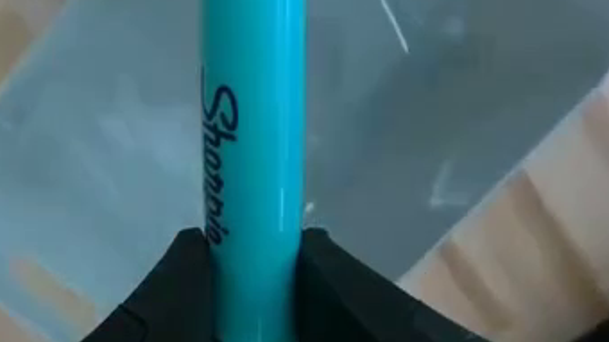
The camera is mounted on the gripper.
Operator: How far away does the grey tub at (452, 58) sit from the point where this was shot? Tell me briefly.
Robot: I'd say 25.1 cm.
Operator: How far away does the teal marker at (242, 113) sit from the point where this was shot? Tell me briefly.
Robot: I'd say 8.8 cm.
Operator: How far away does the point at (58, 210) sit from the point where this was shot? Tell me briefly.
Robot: I'd say 24.5 cm.
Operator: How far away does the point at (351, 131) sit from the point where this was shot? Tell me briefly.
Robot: I'd say 25.6 cm.
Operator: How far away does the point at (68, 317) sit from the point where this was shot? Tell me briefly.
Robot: I'd say 26.3 cm.
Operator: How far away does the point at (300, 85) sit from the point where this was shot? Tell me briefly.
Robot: I'd say 9.2 cm.
